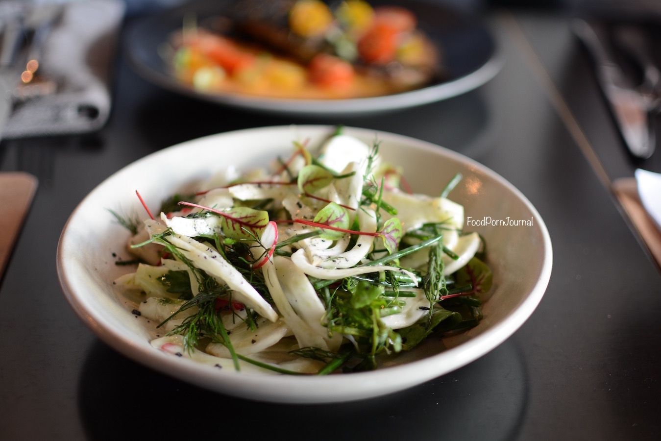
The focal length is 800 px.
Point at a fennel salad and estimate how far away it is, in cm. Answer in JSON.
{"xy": [305, 266], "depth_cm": 30.5}
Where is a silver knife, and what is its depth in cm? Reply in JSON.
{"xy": [619, 93], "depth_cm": 58.1}
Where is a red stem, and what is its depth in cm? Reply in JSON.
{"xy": [327, 227], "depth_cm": 32.4}
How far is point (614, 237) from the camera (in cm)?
41.3
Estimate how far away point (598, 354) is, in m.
0.335
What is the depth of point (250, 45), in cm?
71.3
